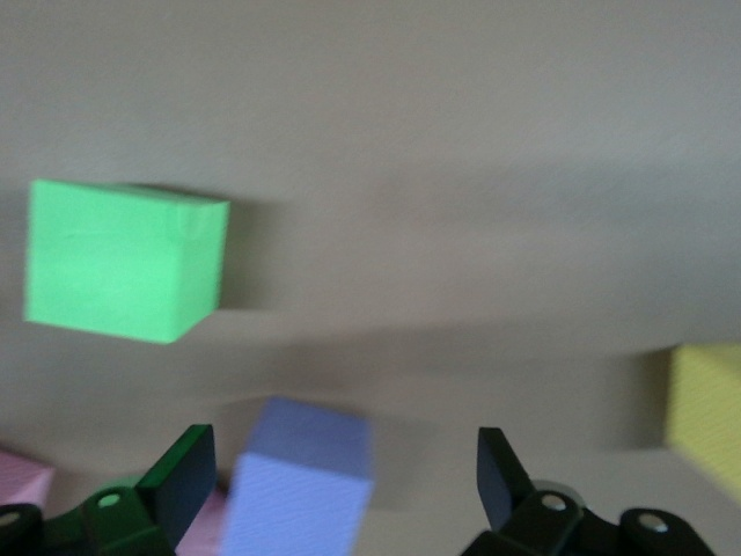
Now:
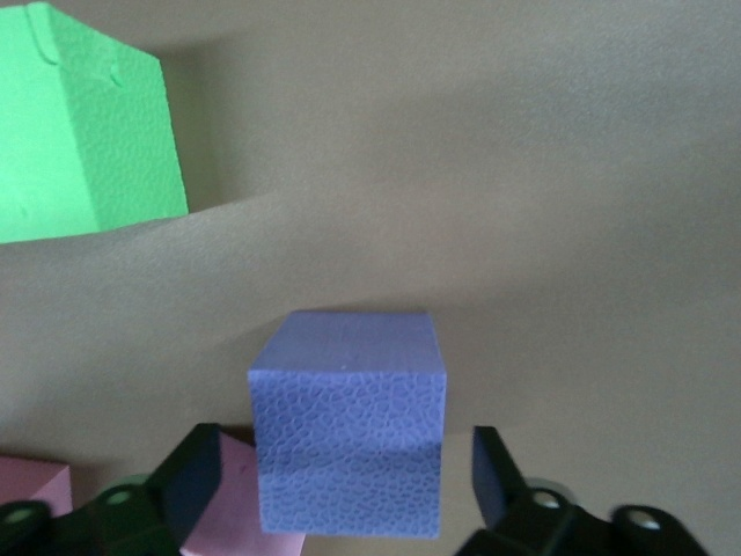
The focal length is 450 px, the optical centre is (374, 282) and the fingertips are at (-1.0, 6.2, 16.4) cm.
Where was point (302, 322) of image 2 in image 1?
[279, 410]
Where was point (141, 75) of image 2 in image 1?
[216, 221]
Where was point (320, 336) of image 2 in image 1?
[291, 428]
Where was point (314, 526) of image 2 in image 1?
out of view
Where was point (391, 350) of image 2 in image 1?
[338, 454]
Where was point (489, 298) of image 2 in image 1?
[409, 417]
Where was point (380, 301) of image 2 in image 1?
[334, 400]
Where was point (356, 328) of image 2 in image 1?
[315, 425]
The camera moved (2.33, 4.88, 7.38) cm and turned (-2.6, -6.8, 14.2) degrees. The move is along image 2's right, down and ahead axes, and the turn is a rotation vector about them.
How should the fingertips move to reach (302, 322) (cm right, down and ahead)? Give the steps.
Same point in image 1: (279, 410)
Lens distortion: small
Without the rotation = (279, 410) rotated by (2.6, 6.8, -14.2) degrees = (365, 399)
Disparity in y = 399 - 322 = 77 px
Pixels from centre = 399 - 282 = 117 px
Depth = (focal length * move down - pixels from centre * move ahead) / disparity = (450 * 4.88 - 117 * 7.38) / 77 = (2196 - 863.46) / 77 = 1332.54 / 77 = 17.3 cm
Right of the camera = (x - centre x) * depth / focal length = (302 - 374) * 17.3 / 450 = -2.8 cm
Down from the camera = (y - centre y) * depth / focal length = (322 - 282) * 17.3 / 450 = 1.5 cm
From the fingertips = (right, down, depth) - fingertips = (-2.8, 1.5, 17.3) - (-1.0, 6.2, 16.4) = (-1.8, -4.7, 0.9) cm
Between the fingers? no
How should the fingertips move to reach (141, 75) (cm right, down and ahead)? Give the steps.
Same point in image 1: (216, 221)
Lens distortion: small
Without the rotation = (216, 221) rotated by (2.6, 6.8, -14.2) degrees = (261, 236)
Disparity in y = 236 - 75 = 161 px
Pixels from centre = 236 - 282 = -46 px
Depth = (focal length * move down - pixels from centre * move ahead) / disparity = (450 * 4.88 - (-46) * 7.38) / 161 = (2196 - (-339.48)) / 161 = 2535.48 / 161 = 15.7 cm
Right of the camera ≈ -8.2 cm
Down from the camera ≈ -7.4 cm
From the fingertips = (right, down, depth) - fingertips = (-8.2, -7.4, 15.7) - (-1.0, 6.2, 16.4) = (-7.2, -13.6, -0.7) cm
Between the fingers? no
